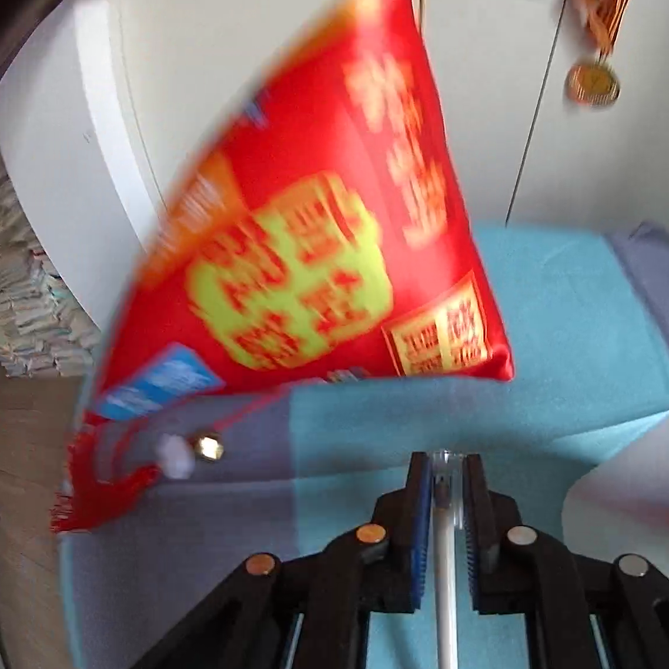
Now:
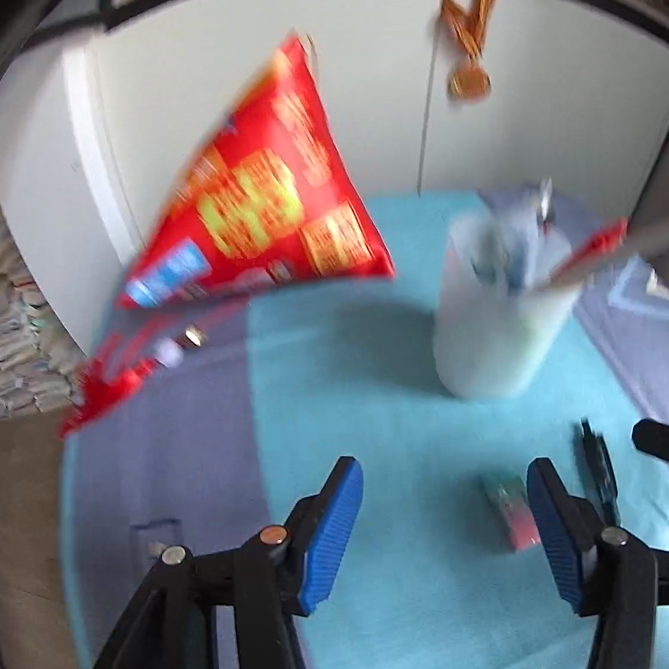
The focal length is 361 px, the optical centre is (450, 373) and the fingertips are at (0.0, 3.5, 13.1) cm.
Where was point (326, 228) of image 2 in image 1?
[430, 322]
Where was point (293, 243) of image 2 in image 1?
[368, 346]
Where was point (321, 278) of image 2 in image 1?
[404, 379]
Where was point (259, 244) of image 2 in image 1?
[306, 349]
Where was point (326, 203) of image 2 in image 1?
[434, 280]
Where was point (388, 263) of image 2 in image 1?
[508, 363]
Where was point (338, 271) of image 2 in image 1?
[434, 373]
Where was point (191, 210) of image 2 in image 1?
[180, 285]
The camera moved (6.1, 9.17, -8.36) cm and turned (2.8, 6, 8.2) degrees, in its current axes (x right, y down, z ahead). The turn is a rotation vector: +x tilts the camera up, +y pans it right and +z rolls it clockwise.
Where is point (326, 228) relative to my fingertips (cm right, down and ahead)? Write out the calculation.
Same point in image 1: (430, 322)
Lens distortion: too large to triangulate
Depth ≈ 23.2 cm
Right of the camera ≈ -8.9 cm
Down from the camera ≈ -10.4 cm
Offset = (right, down, depth) − fingertips = (-8.9, -10.4, 23.2) − (0.0, 3.5, 13.1) = (-8.9, -13.9, 10.1) cm
Between the fingers? no
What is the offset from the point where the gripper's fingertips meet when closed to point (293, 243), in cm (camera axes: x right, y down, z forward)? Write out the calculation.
Same point in image 1: (368, 346)
Lens distortion: too large to triangulate
Depth ≈ 22.0 cm
Right of the camera ≈ -10.9 cm
Down from the camera ≈ -9.0 cm
Offset = (right, down, depth) − fingertips = (-10.9, -9.0, 22.0) − (0.0, 3.5, 13.1) = (-10.9, -12.5, 8.9) cm
Between the fingers? no
